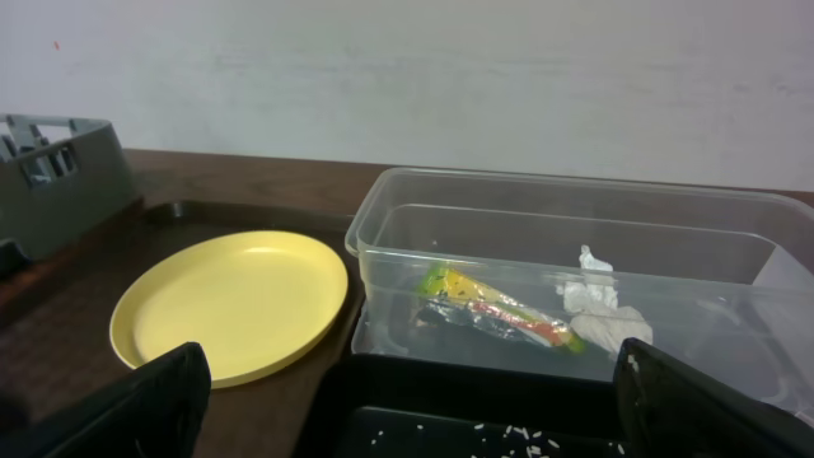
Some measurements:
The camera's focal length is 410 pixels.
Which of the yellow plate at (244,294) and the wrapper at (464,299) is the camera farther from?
yellow plate
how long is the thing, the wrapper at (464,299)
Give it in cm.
10.4
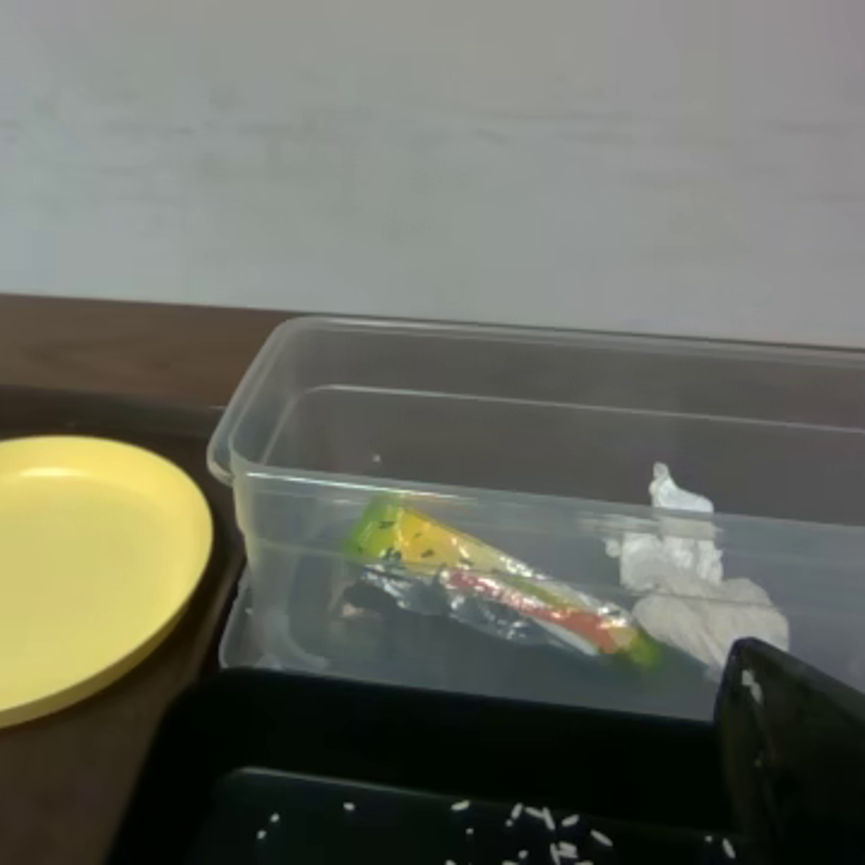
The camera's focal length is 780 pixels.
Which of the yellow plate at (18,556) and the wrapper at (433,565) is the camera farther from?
yellow plate
